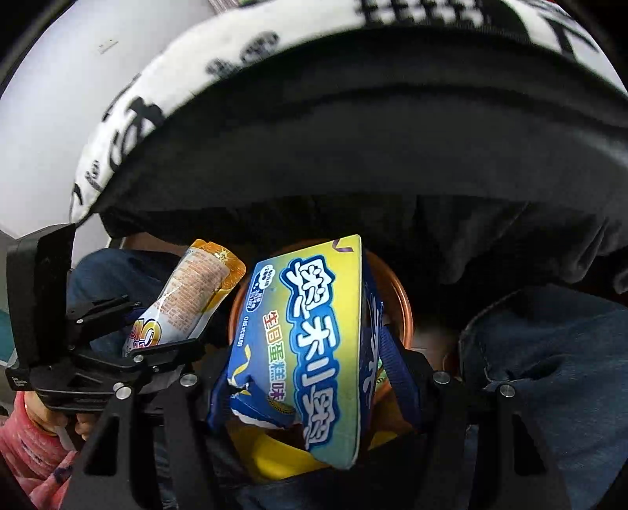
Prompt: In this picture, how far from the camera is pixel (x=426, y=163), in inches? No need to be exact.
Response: Maybe 6 in.

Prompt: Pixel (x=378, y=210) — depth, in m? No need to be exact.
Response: The depth is 0.24 m.

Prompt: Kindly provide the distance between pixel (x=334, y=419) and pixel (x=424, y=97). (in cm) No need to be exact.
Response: They're about 16 cm apart.

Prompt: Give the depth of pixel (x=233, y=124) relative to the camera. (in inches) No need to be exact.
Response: Roughly 6 in.

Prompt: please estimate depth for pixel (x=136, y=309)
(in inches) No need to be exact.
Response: It's about 7 in away.

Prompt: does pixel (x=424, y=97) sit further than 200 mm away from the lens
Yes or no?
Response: no

